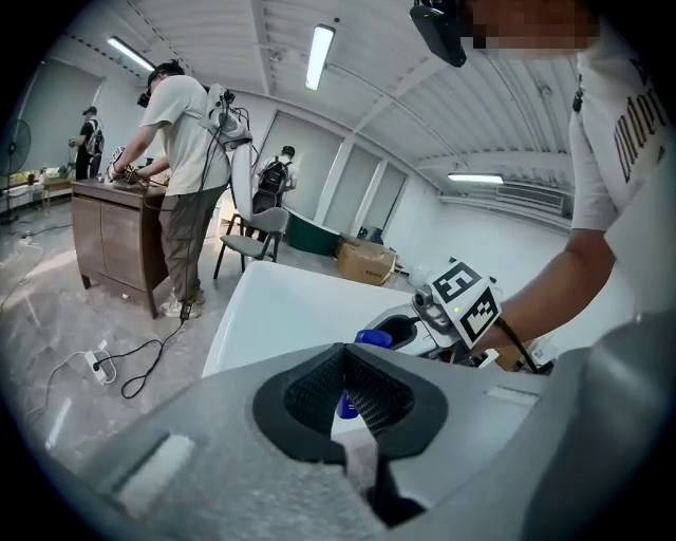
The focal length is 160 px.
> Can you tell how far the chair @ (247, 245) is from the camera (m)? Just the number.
1.22
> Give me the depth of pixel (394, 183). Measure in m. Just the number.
3.81
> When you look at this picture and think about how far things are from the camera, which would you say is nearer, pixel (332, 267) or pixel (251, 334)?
pixel (251, 334)
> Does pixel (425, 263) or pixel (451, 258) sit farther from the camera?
pixel (425, 263)
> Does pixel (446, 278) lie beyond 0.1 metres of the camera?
yes
